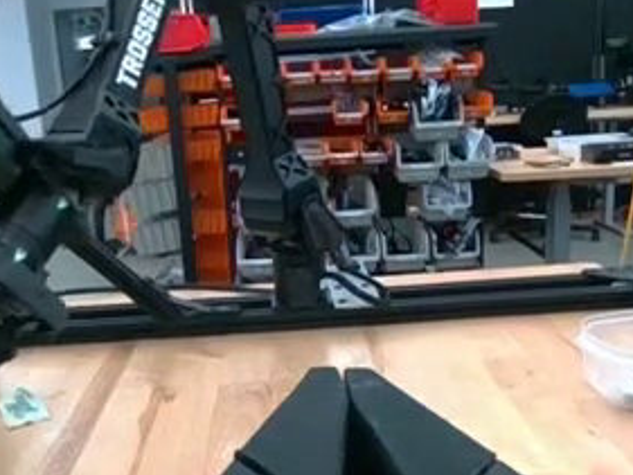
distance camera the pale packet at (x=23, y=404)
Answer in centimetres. 59.8
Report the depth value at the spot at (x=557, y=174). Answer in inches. 85.3
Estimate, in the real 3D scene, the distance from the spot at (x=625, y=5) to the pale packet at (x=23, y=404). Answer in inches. 186.1
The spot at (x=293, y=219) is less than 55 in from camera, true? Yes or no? yes
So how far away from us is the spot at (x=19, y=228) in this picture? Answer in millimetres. 502
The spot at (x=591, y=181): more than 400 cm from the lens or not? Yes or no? no
